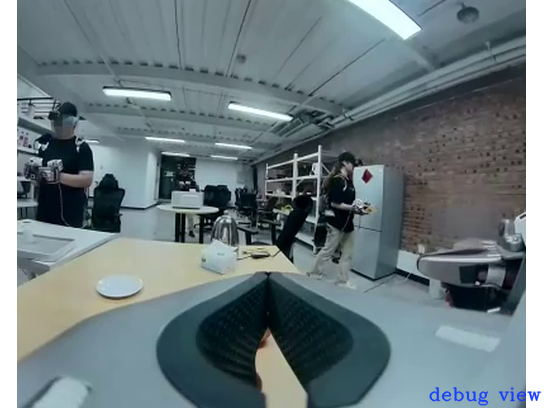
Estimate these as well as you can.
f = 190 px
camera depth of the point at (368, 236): 2.4 meters
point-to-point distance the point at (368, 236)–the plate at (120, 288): 2.6 meters
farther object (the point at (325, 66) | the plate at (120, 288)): The point at (325, 66)
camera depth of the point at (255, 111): 3.0 meters
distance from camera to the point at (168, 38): 1.6 meters
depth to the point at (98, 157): 4.1 meters
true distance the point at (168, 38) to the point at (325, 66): 2.1 meters
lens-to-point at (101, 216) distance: 2.2 meters
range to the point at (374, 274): 2.3 meters
